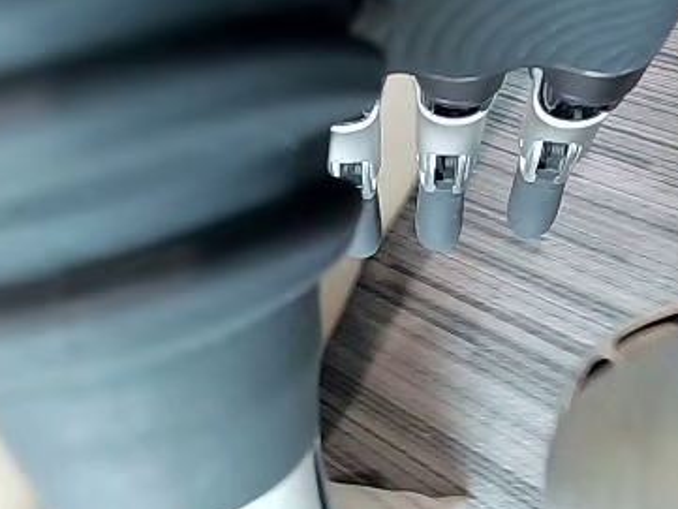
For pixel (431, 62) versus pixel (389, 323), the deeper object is pixel (389, 323).
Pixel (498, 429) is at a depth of 51.9 cm.
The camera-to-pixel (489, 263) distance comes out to 56.2 cm.
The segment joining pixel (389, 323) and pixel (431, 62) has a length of 51.8 cm.
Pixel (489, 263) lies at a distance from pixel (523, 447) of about 18.1 cm.
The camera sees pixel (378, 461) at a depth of 56.1 cm.
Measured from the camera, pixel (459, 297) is 56.6 cm away.
